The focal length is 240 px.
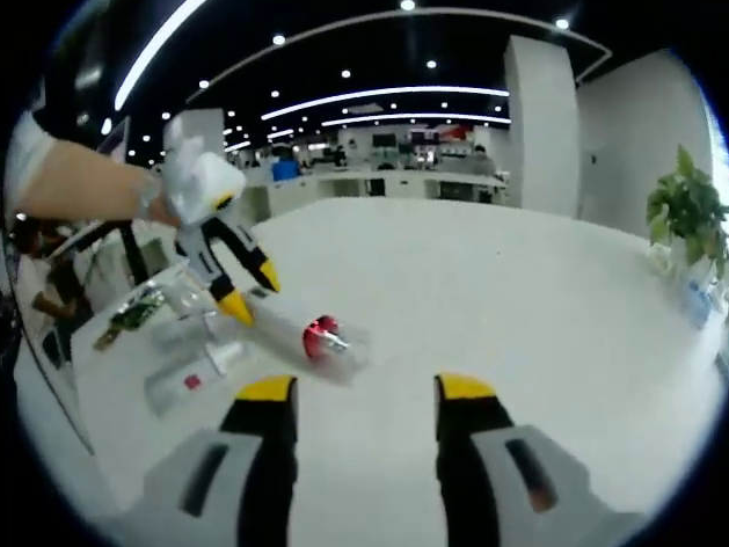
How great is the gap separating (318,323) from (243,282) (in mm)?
233

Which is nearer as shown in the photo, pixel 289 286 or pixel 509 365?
pixel 509 365

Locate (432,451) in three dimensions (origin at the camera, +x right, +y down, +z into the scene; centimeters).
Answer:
(4.7, 12.4, 13.1)

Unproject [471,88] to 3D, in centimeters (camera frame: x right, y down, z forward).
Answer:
(189.3, -329.0, 307.0)

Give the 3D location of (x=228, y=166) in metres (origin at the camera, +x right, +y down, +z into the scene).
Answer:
(-0.127, -0.100, 0.185)

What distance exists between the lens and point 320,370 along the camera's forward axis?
0.689ft

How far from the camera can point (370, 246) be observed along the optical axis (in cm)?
48.8

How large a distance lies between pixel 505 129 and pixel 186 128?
5.923m

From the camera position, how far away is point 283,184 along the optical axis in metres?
2.622

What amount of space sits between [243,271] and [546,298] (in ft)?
1.664

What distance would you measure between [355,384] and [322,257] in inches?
11.50

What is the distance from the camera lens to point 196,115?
2751mm

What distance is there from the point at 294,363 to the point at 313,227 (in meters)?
0.481

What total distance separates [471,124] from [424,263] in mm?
4960

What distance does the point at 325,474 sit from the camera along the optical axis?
0.119 m

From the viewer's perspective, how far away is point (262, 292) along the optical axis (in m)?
0.262

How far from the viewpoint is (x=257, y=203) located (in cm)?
326.1

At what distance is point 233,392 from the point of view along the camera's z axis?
0.591 feet

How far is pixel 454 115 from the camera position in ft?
12.580

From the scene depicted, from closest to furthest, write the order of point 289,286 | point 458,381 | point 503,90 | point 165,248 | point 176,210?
point 458,381 < point 176,210 < point 289,286 < point 165,248 < point 503,90

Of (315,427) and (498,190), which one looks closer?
(315,427)

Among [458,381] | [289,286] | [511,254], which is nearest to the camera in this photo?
[458,381]

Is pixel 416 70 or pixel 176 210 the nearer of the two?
pixel 176 210
